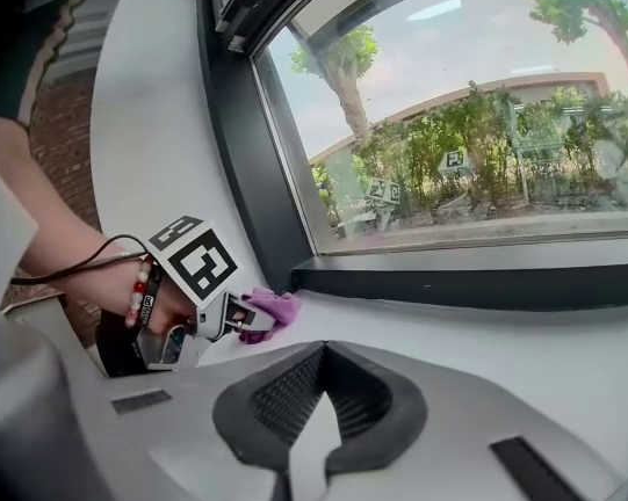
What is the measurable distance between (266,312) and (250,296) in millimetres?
33

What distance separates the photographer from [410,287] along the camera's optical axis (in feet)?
0.67

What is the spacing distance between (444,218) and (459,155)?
9.4cm

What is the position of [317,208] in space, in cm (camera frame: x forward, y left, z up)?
(38.7, -0.7, 9.5)

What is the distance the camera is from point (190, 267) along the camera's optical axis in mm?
142

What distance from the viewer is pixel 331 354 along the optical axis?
0.306 ft

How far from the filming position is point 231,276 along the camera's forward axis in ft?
0.57

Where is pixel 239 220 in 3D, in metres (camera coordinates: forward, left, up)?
(0.348, 0.153, 0.061)

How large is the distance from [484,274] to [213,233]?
0.920 feet

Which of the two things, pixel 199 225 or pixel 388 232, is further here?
pixel 388 232

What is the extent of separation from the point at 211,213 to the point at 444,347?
15.99 inches

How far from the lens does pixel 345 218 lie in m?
0.35

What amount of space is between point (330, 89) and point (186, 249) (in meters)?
0.35

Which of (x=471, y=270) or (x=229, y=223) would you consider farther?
(x=229, y=223)

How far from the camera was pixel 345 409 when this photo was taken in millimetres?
76

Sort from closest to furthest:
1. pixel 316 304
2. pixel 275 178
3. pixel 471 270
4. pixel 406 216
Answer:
pixel 471 270 → pixel 406 216 → pixel 316 304 → pixel 275 178

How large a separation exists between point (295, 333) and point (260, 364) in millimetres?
192

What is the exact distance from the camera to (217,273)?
161 millimetres

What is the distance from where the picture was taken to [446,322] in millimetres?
157

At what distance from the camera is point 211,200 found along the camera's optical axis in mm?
314

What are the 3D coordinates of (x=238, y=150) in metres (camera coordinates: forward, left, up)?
(0.307, 0.150, 0.195)

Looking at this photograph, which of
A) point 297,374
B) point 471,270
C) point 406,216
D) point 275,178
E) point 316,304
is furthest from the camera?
point 275,178

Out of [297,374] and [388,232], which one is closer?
[297,374]
